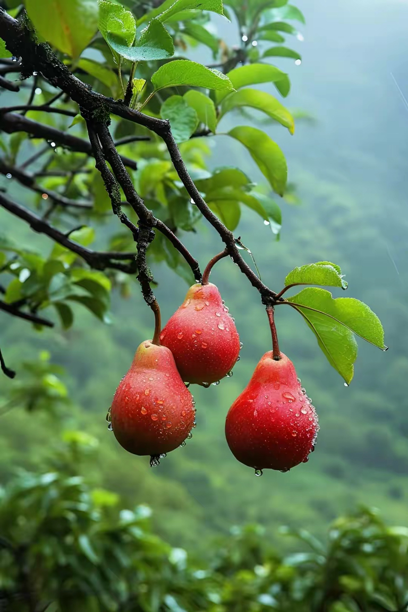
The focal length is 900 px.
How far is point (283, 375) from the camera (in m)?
0.737
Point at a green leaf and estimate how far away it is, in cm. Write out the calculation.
Pixel: (338, 326)
Opposite edges: (303, 289), (384, 349)
Apparent span = √((384 − 303)² + (349 − 289)²) = 101 px
Real span ≈ 8.4 cm
Distance = focal length × real span / apparent span = 900 × 8.4 / 101 = 74.9 cm
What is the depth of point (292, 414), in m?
0.715
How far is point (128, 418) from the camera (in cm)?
68.5
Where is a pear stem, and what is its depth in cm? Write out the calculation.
Pixel: (273, 333)
Opposite edges: (269, 306), (278, 360)
Apparent span = √((278 − 269)² + (360 − 306)²) = 55 px
Real span ≈ 4.5 cm
Distance = focal length × real span / apparent span = 900 × 4.5 / 55 = 73.6 cm
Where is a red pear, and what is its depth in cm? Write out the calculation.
Pixel: (152, 404)
Opposite edges: (152, 460), (154, 344)
Apparent span = √((154 − 152)² + (460 − 344)²) = 116 px
Real span ≈ 9.0 cm
Distance = focal length × real span / apparent span = 900 × 9.0 / 116 = 69.8 cm
